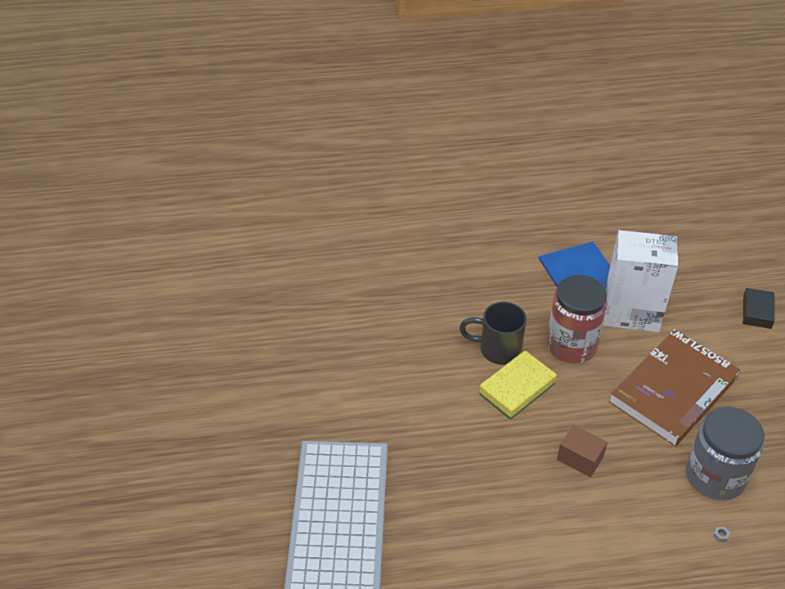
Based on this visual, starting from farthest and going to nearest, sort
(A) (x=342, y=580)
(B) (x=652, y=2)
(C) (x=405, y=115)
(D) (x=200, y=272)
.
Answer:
(B) (x=652, y=2)
(C) (x=405, y=115)
(D) (x=200, y=272)
(A) (x=342, y=580)

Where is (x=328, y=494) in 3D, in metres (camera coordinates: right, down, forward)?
(-0.093, 0.290, 1.513)

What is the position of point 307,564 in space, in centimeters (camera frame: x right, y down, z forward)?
(-11.7, 37.3, 143.7)

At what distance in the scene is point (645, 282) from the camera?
1665 mm

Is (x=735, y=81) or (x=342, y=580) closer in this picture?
(x=342, y=580)

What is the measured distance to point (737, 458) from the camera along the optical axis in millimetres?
1445

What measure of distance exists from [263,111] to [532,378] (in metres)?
0.869

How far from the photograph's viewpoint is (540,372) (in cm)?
165.4

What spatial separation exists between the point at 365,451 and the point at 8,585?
1.741ft

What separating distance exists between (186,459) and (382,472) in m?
0.299

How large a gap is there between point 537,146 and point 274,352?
717 millimetres

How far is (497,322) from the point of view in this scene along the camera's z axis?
1.721 meters

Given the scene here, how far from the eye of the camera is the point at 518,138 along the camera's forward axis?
2.093m

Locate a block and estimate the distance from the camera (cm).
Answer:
(581,451), 153.5 cm

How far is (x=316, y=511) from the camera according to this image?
1494 millimetres

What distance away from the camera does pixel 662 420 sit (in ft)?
5.236

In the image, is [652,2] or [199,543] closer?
[199,543]

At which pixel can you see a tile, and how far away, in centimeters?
(576, 263), 184.5 centimeters

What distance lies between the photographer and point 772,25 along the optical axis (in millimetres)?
2368
